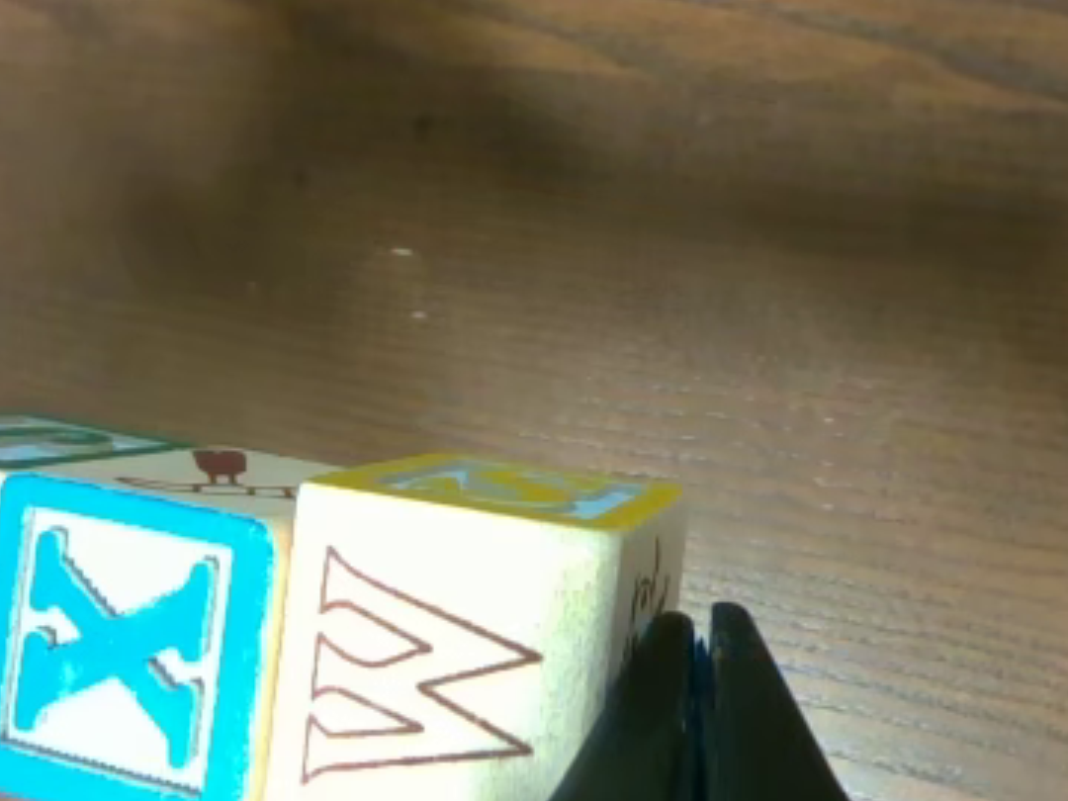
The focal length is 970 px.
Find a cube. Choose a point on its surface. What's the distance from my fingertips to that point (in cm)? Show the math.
Where the fingertips would meet: pixel (671, 690), depth ≈ 9.5 cm
Cube: pixel (488, 568), depth ≈ 8.1 cm
Forward = object depth - fingertip depth = 8.1 - 9.5 = -1.4 cm
Right of the fingertips ≈ -1.5 cm
Down from the fingertips ≈ -1.5 cm
Distance = sqrt(forward^2 + right^2 + down^2) = sqrt((-1.4)^2 + (-1.5)^2 + (-1.5)^2) = 2.5 cm
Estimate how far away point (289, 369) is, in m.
0.251
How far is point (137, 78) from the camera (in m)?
0.274
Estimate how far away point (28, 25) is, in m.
0.286
